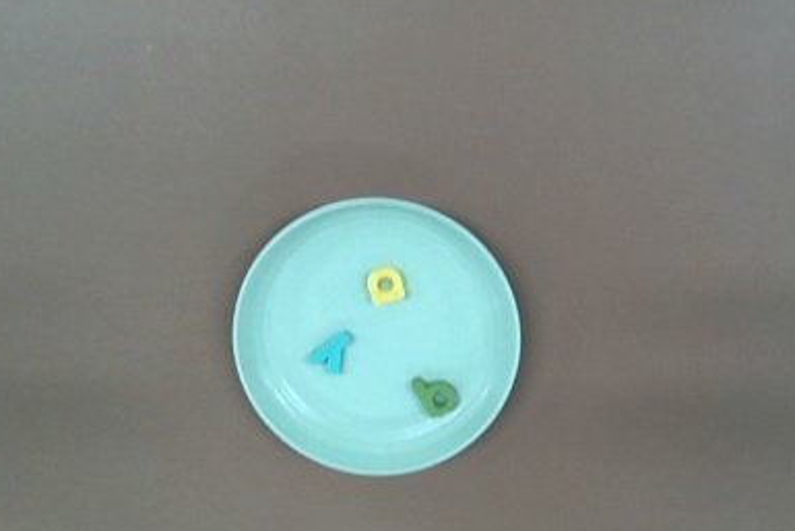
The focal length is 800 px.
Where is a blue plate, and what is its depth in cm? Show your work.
Position in the image: (376, 329)
Edges: (234, 336), (519, 336)
Size in the image = 519 - 234 = 285 px
Actual size ≈ 19.8 cm
Distance from the camera = focal length * actual size / size in the image = 800 * 19.8 / 285 = 55.6 cm
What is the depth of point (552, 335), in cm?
57.5
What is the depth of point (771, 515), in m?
0.605
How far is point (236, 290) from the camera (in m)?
0.570
